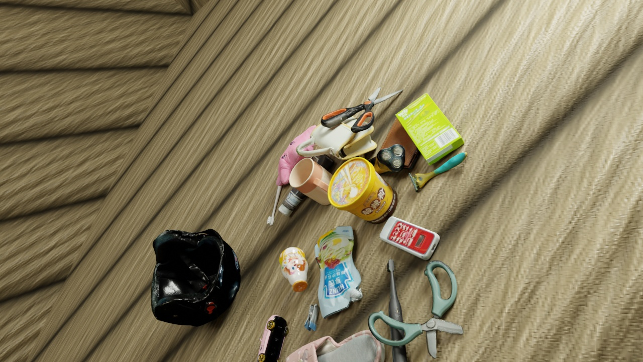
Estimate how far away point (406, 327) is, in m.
0.80
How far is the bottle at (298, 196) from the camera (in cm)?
123.5
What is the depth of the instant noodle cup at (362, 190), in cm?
98.9
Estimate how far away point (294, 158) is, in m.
1.24
